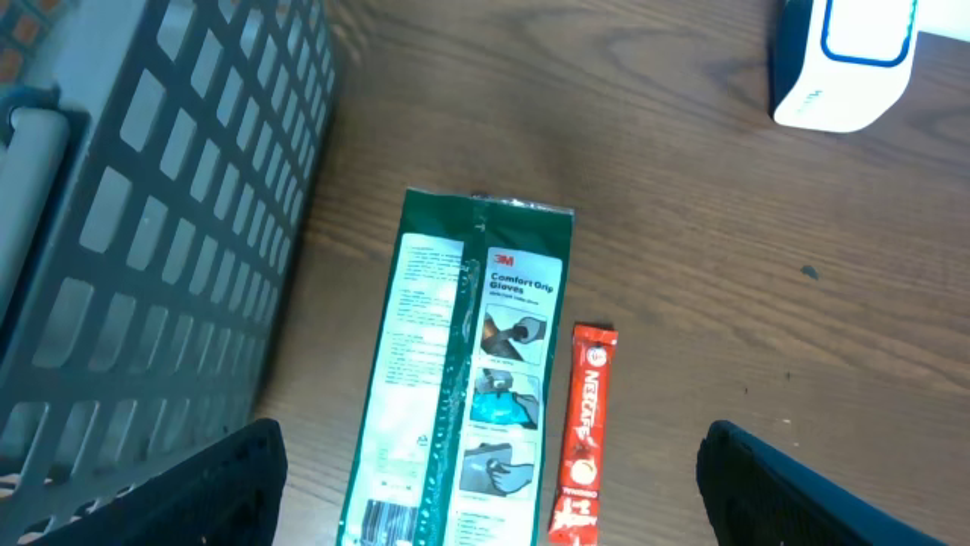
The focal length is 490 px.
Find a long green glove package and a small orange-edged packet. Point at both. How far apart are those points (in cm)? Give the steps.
Long green glove package: at (446, 475), depth ≈ 34.2 cm
Small orange-edged packet: at (584, 417), depth ≈ 36.2 cm
Gap across the image ≈ 10.5 cm
Depth gap = 36.2 − 34.2 = 2.0 cm
Distance = √(gap across the image² + depth gap²) = √(10.5² + 2.0²) = 10.7 cm
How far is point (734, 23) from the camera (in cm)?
47.1
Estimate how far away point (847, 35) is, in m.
0.390
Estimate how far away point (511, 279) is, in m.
0.382
